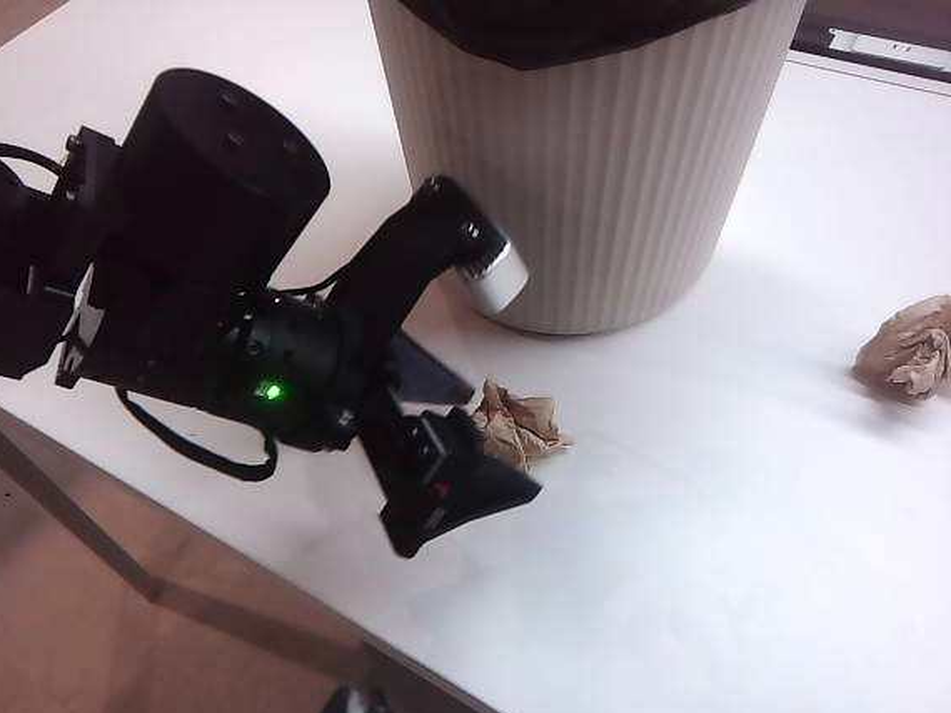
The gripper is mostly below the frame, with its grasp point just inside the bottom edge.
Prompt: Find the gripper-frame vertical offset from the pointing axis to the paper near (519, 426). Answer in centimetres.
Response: Go 14.5 cm down.

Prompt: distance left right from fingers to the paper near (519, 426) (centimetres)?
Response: Best guess: 5.3 cm to the right.

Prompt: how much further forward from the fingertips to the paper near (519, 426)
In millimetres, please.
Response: Something like 280 mm.

